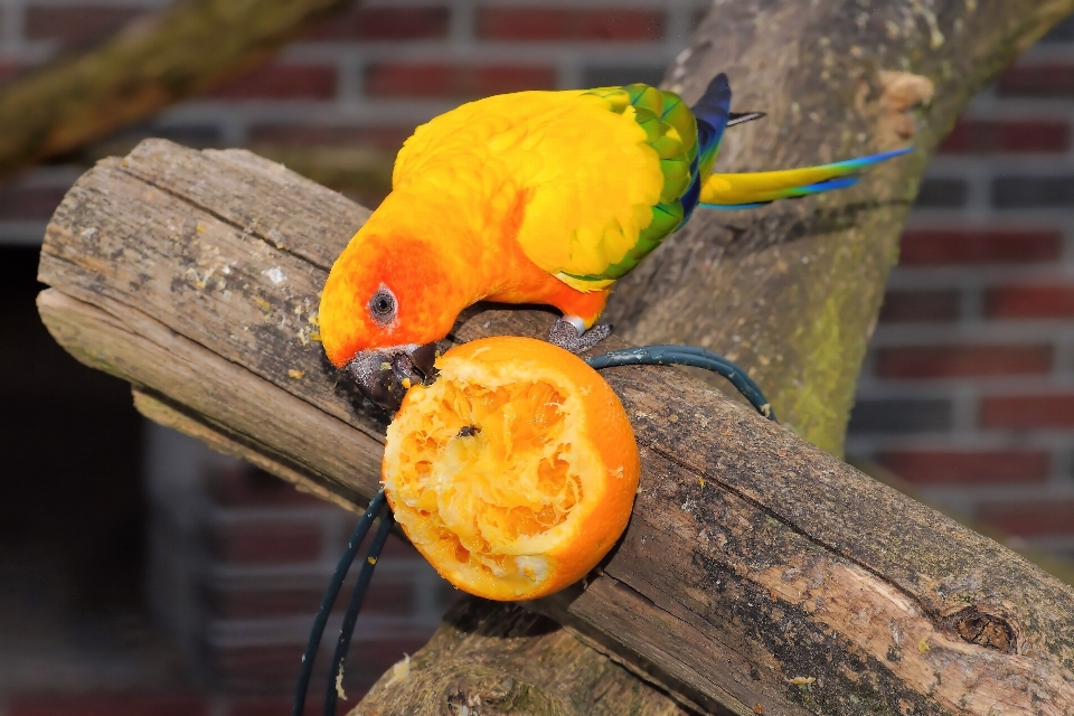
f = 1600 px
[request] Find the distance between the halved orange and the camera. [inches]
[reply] 17 inches.
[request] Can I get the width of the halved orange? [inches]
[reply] 3 inches.
